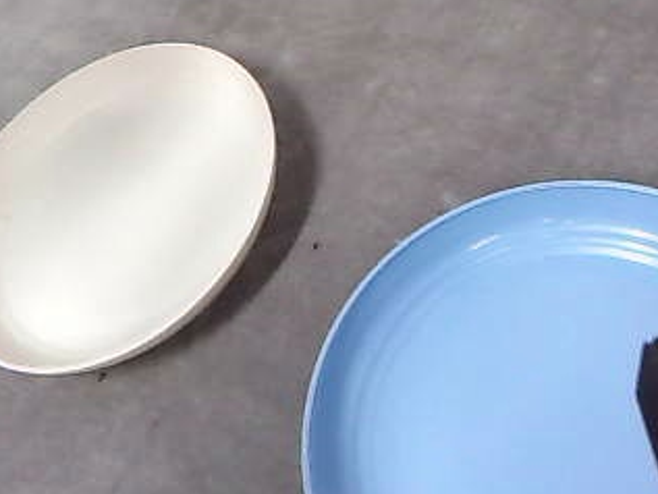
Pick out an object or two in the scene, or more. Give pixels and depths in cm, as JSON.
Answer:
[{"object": "white plate", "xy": [115, 202], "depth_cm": 51.0}]

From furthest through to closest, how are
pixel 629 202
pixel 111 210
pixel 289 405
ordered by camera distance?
pixel 111 210
pixel 289 405
pixel 629 202

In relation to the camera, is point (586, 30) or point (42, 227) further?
point (42, 227)

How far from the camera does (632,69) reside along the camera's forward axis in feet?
1.43

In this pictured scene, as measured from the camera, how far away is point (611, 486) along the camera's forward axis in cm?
35.1

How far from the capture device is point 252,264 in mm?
460

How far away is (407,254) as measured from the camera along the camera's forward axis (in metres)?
0.40

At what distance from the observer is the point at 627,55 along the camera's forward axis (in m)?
0.44

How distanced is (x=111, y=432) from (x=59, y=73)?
0.26m

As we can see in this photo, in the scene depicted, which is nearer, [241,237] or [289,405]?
[289,405]

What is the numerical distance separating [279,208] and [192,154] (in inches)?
2.56

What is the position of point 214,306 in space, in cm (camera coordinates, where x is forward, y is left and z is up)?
(45.6, 5.5, -2.8)

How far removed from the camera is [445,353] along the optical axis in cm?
39.3

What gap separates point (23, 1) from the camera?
2.117ft

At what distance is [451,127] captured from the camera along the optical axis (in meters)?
0.46

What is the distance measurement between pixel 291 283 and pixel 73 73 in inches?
9.44

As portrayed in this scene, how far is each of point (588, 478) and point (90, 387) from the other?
23.5 centimetres

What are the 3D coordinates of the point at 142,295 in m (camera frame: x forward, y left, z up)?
(0.466, 0.093, -0.024)
